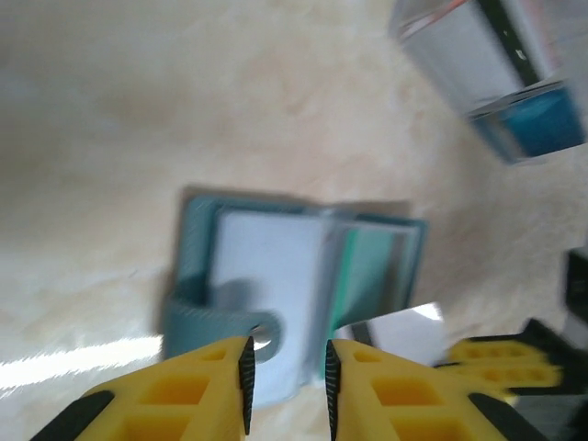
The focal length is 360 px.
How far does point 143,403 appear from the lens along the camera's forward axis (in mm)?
61

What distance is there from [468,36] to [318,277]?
152mm

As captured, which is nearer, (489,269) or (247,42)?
(247,42)

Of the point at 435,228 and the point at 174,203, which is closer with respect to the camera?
the point at 174,203

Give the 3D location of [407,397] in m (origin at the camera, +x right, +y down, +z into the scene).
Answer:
(0.024, 0.035, 0.072)

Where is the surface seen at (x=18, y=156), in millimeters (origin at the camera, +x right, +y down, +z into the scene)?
(-82, -20, 109)

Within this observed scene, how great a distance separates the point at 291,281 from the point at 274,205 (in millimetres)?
38

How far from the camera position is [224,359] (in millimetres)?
77

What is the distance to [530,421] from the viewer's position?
0.177 m

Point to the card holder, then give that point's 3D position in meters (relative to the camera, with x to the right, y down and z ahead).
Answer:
(294, 266), at (0.003, 0.021, 0.173)

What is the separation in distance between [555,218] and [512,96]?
0.300 metres

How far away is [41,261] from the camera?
11.8 cm

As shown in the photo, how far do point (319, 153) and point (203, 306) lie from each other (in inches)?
3.65

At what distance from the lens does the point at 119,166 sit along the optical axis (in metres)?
0.127

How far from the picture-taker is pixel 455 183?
0.275 metres

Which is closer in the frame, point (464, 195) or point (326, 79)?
point (326, 79)

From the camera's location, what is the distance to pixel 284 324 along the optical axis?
17.7 cm

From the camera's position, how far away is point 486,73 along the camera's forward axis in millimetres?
214
